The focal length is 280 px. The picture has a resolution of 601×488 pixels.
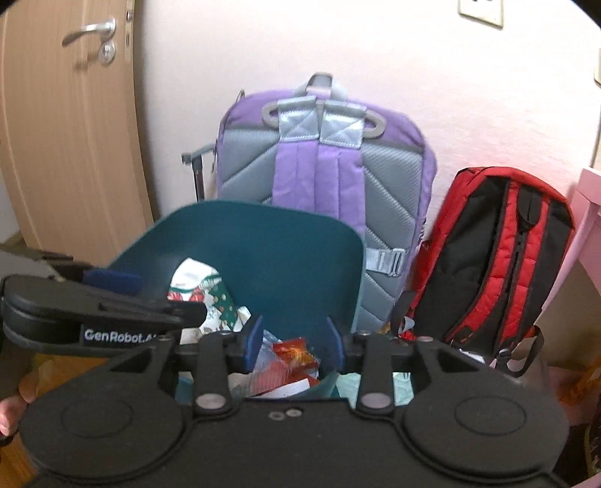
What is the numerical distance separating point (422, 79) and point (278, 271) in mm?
394

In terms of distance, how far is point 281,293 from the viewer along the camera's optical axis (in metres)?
0.379

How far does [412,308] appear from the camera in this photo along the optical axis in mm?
468

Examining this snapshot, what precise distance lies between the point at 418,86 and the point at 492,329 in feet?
1.473

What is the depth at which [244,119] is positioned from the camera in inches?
13.58

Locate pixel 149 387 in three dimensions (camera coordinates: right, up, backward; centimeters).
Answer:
(-3.6, -3.3, -5.7)

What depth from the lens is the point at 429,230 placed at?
1.605 feet

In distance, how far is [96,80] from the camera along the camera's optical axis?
1.434ft

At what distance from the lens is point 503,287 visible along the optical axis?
381 mm

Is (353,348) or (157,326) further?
(157,326)

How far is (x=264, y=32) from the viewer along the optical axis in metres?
0.405

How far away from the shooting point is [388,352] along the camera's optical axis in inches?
3.24

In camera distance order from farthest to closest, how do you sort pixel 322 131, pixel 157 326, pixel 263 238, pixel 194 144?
pixel 194 144 → pixel 263 238 → pixel 322 131 → pixel 157 326

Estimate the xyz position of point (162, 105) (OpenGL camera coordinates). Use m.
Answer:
(-0.326, 0.370, -0.563)

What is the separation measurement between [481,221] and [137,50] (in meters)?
0.858

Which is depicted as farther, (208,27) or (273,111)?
(208,27)

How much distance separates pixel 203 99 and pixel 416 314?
0.620 m

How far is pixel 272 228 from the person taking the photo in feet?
1.113

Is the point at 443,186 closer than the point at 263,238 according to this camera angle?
No

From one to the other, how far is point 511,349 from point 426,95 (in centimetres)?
50.5

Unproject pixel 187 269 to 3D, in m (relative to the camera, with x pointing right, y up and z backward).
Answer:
(-0.136, -0.019, -0.337)

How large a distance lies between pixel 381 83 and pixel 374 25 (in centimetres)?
11.2

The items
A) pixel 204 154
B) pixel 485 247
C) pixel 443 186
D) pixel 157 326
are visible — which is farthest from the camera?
pixel 204 154
